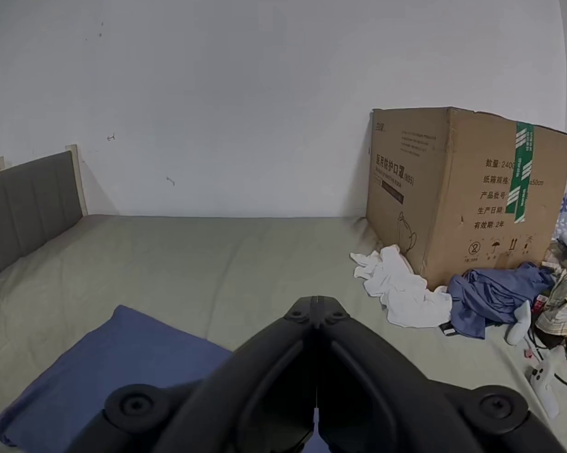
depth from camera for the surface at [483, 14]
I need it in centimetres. 75 centimetres
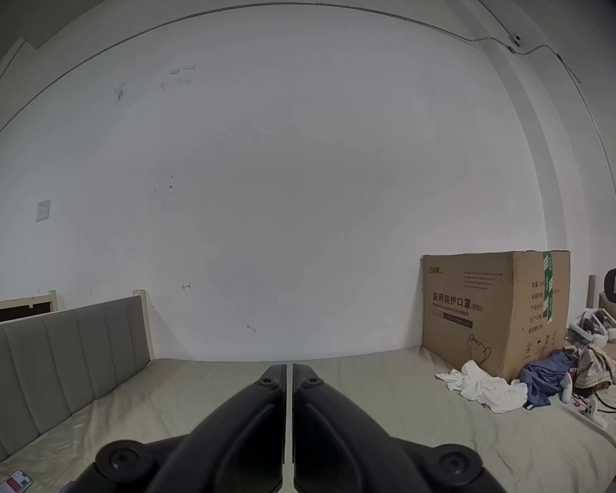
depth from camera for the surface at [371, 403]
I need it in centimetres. 65 centimetres
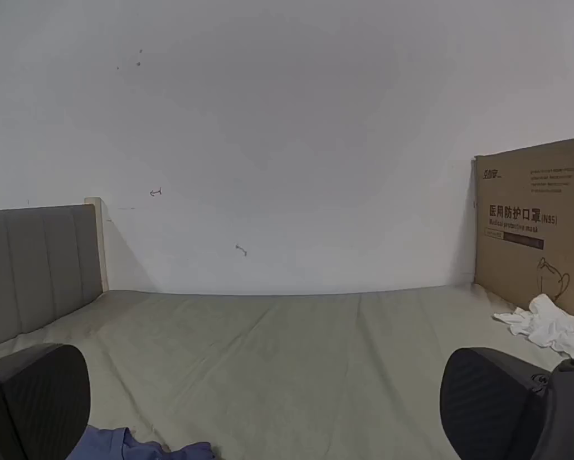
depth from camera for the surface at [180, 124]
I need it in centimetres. 112 centimetres
